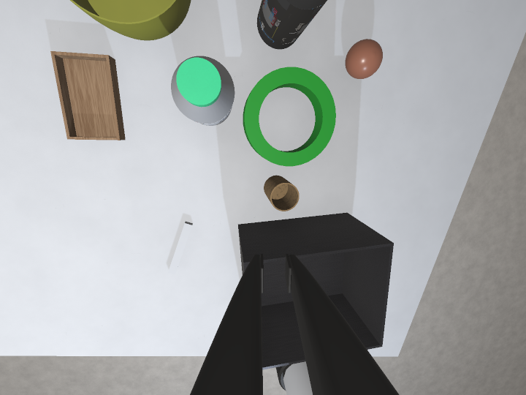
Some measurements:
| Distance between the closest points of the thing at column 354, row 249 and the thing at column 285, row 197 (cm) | 3.0 |
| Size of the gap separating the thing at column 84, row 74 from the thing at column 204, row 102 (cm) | 7.1 |
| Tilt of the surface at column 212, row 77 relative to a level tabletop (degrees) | 0 |
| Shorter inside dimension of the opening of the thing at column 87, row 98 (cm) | 4.6 |
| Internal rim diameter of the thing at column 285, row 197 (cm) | 3.1 |
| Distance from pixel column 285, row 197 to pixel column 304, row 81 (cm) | 13.9 |
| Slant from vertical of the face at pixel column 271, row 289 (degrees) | 90 |
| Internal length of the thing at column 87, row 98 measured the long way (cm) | 7.7 |
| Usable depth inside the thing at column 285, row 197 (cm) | 4.4 |
